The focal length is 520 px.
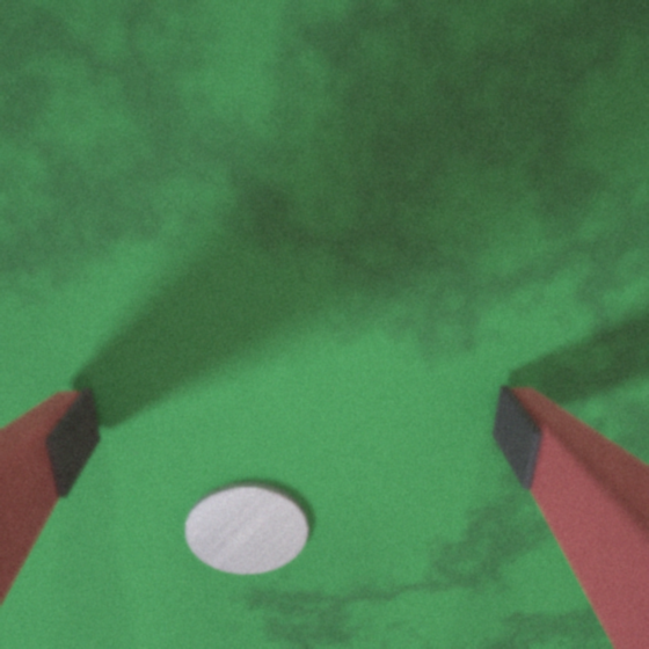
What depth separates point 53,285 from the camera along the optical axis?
0.273ft

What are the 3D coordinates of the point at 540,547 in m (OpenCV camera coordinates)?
(0.050, 0.051, 0.119)

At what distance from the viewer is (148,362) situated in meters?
0.09

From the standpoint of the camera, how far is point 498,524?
0.12m

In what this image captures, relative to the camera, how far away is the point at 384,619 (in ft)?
0.42

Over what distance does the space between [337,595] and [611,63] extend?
0.387 feet

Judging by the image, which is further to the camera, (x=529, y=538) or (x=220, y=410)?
(x=529, y=538)

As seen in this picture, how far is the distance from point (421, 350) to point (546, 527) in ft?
0.19

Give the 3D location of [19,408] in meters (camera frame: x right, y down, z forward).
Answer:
(-0.055, 0.015, 0.093)

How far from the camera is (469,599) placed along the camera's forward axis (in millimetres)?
127

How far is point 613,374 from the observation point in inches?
3.87

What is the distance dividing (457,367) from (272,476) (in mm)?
42

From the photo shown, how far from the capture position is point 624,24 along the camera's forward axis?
71mm

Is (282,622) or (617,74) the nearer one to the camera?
(617,74)

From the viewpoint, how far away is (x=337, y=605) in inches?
4.90

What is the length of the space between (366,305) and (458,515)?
0.182ft
